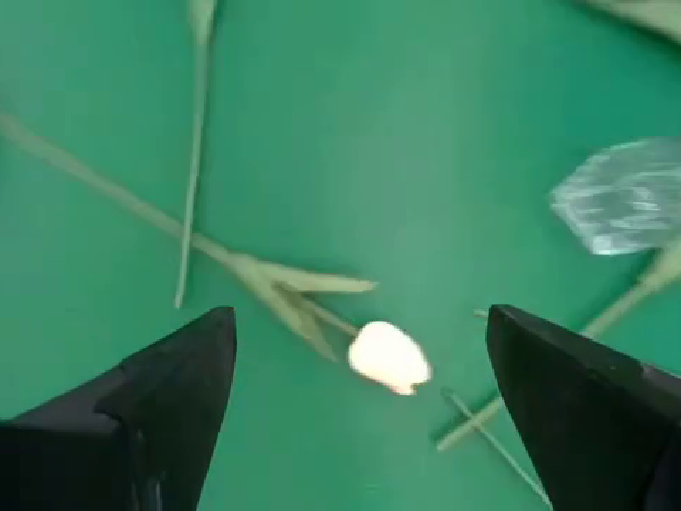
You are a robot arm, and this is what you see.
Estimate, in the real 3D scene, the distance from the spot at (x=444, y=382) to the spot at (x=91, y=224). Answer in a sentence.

That's roughly 24.3 centimetres.

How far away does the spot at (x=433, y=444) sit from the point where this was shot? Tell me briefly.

29.3 centimetres from the camera.

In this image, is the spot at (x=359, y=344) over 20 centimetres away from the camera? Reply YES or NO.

YES

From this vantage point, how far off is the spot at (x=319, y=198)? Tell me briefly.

Around 29.1 centimetres.

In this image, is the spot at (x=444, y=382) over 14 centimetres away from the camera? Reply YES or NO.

YES

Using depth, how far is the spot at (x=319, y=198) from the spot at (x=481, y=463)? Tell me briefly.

Roughly 19.6 centimetres in a straight line.

